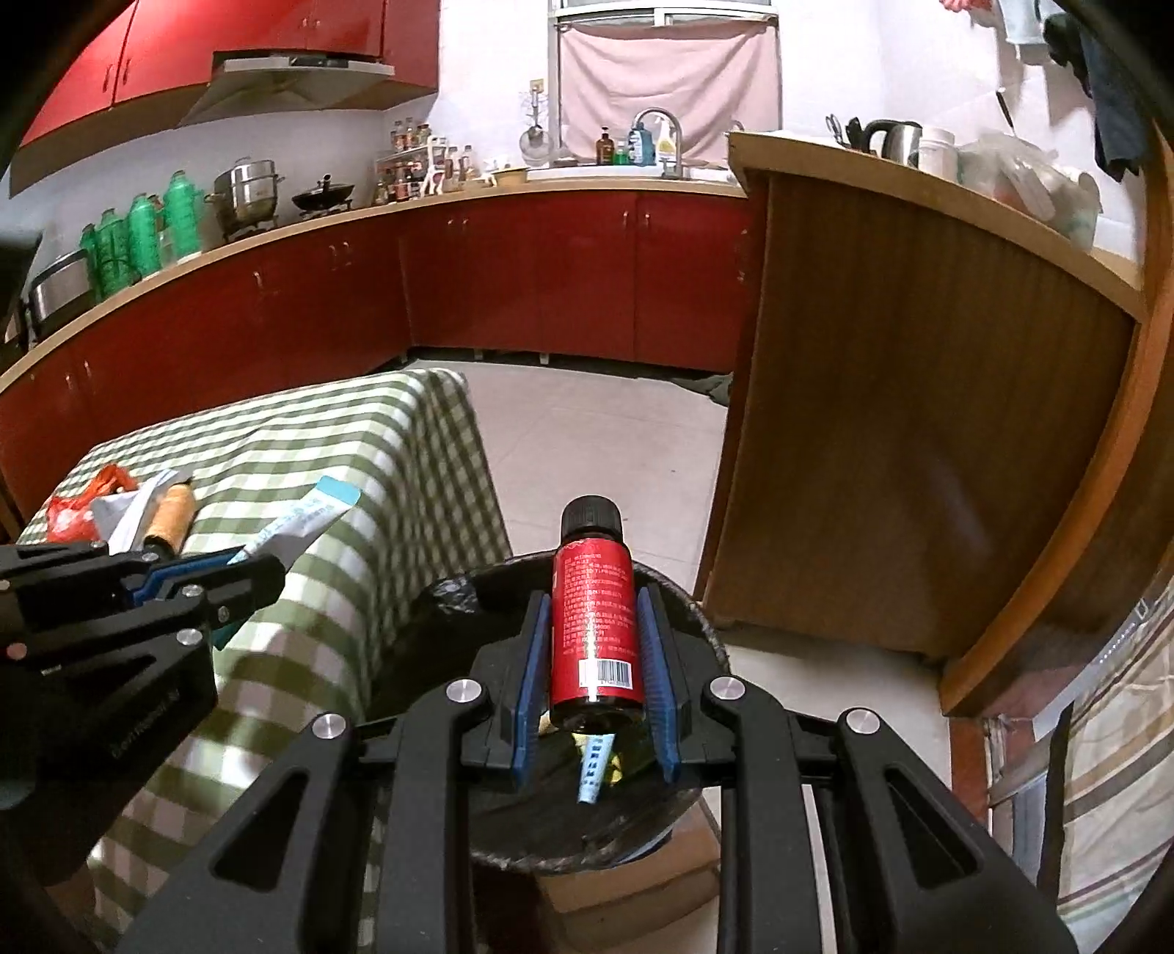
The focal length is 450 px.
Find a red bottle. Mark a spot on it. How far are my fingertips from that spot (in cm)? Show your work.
Where the fingertips would meet: pixel (597, 617), depth: about 12.9 cm
Red bottle: pixel (596, 687), depth: about 9.5 cm
Ahead = object depth - fingertip depth = 9.5 - 12.9 = -3.4 cm
Right of the fingertips: about 0.0 cm
Down from the fingertips: about 0.7 cm
Distance = sqrt(ahead^2 + right^2 + down^2) = sqrt((-3.4)^2 + 0.0^2 + 0.7^2) = 3.5 cm
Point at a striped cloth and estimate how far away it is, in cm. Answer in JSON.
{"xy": [397, 435], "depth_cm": 28.5}
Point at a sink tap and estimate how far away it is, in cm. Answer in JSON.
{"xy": [679, 166], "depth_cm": 155.0}
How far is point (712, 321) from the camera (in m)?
1.485
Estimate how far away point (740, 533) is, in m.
0.621
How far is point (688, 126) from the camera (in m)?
1.494
